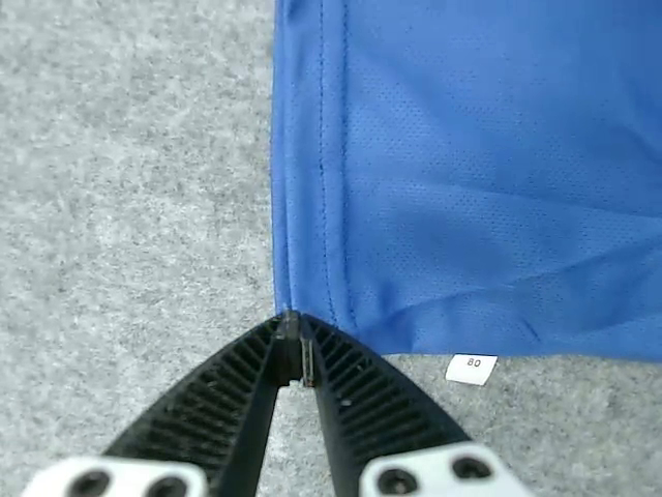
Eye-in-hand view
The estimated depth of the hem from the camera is 5.6 in.
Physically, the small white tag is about 0.6 in in length.
